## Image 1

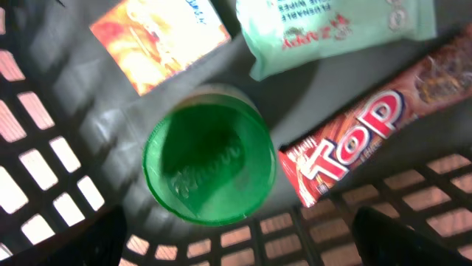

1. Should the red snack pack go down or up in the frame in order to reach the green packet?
up
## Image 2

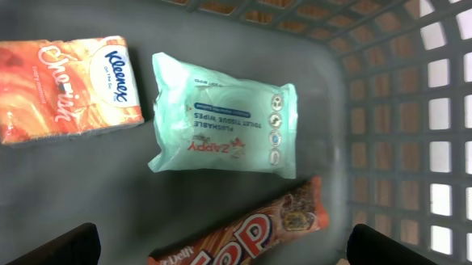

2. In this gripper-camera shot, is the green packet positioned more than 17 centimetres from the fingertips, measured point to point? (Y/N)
N
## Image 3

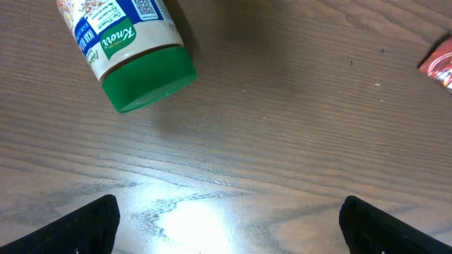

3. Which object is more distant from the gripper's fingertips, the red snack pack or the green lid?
red snack pack
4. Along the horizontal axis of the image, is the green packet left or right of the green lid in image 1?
right
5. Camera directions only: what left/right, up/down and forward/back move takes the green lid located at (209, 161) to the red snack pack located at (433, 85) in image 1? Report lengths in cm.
right 15.7, up 4.9, forward 5.8
